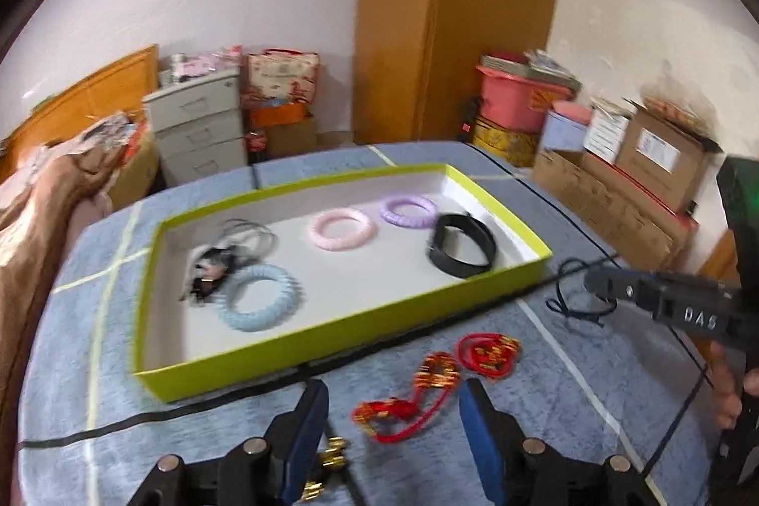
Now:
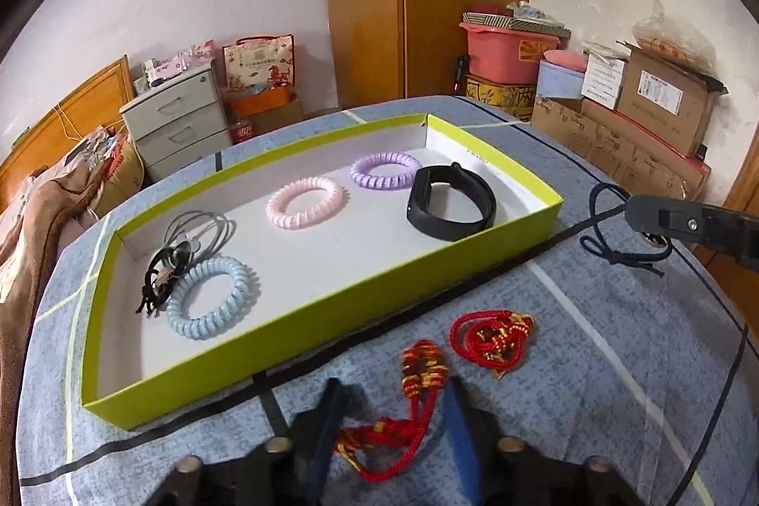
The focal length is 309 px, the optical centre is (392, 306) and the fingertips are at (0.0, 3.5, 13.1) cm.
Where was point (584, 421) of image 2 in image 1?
[553, 422]
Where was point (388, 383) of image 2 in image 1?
[408, 379]
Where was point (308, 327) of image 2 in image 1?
[347, 332]
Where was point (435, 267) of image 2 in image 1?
[448, 298]
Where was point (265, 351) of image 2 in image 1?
[309, 347]
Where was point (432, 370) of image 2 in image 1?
[449, 375]
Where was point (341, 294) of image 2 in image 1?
[376, 310]
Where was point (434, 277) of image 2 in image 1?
[446, 305]
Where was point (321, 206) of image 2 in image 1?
[355, 234]
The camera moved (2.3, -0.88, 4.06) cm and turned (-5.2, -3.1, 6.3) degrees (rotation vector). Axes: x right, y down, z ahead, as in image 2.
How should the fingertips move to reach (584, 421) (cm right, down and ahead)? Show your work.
In image 1: (553, 422)
Lens distortion: too large to triangulate
Depth ≈ 11.1 cm
Right of the camera ≈ 8.5 cm
Down from the camera ≈ 5.1 cm
Offset = (right, down, depth) - fingertips = (8.5, 5.1, 11.1) - (0.0, 3.5, 13.1) = (8.5, 1.6, -2.0) cm
Between the fingers? no
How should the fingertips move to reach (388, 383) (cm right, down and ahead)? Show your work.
In image 1: (408, 379)
Lens distortion: small
With the camera's turn undone = (408, 379) rotated by (5.2, 3.1, -6.3) degrees = (431, 347)
Disparity in x = 431 - 388 = 43 px
Pixels from centre = 431 - 392 = 39 px
Depth = (focal length × move right - pixels from centre × move ahead) / disparity = (309 × 2.3 - 39 × 4.06) / 43 = (710.7 - 158.34) / 43 = 552.36 / 43 = 12.8 cm
Right of the camera = (x - centre x) × depth / focal length = (388 - 392) × 12.8 / 309 = -0.2 cm
Down from the camera = (y - centre y) × depth / focal length = (383 - 306) × 12.8 / 309 = 3.2 cm
Offset = (right, down, depth) - fingertips = (-0.2, 3.2, 12.8) - (0.0, 3.5, 13.1) = (-0.2, -0.3, -0.3) cm
Between the fingers? yes
